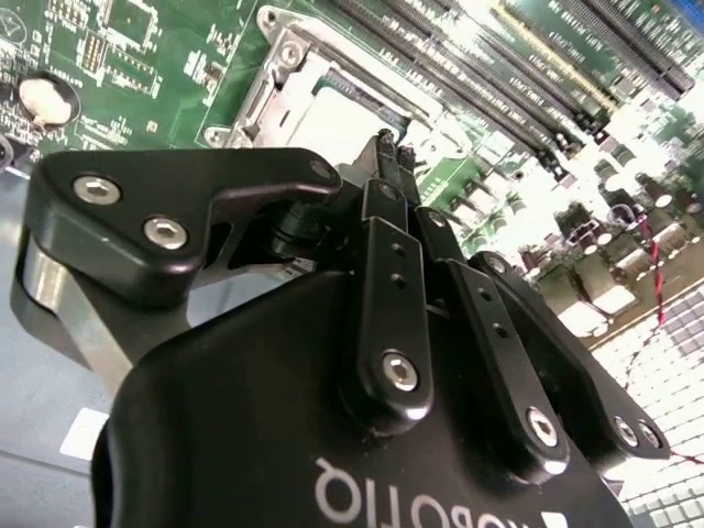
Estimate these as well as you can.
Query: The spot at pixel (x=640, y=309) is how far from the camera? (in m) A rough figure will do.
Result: Estimated at 0.21 metres.
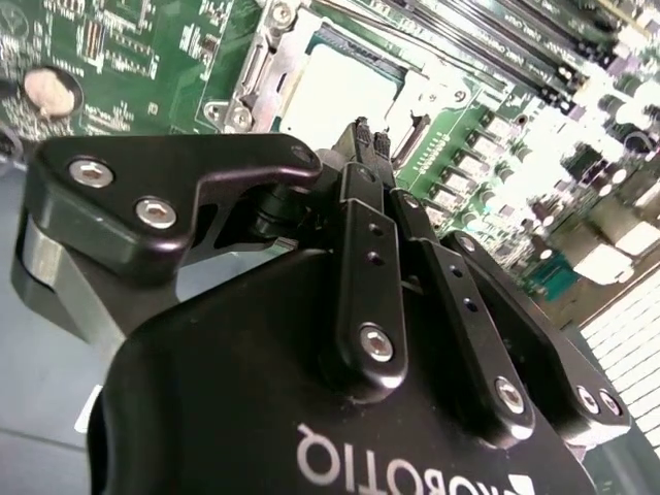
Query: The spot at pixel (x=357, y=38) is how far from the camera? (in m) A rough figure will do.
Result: Estimated at 0.16 metres.
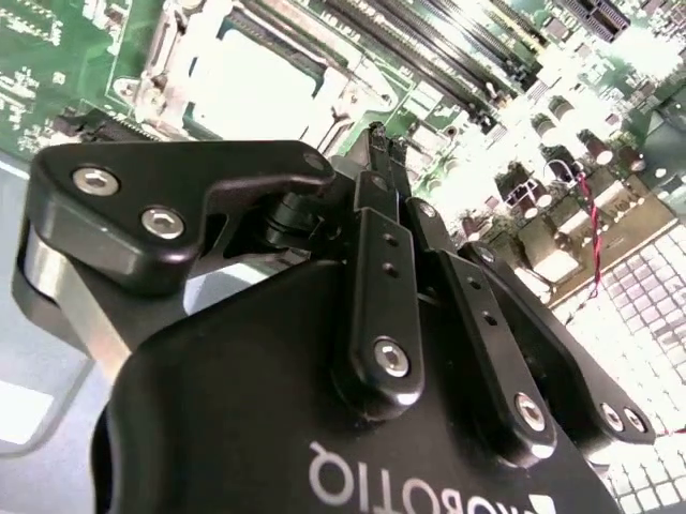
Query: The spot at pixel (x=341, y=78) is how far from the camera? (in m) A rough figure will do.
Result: Estimated at 0.17 metres.
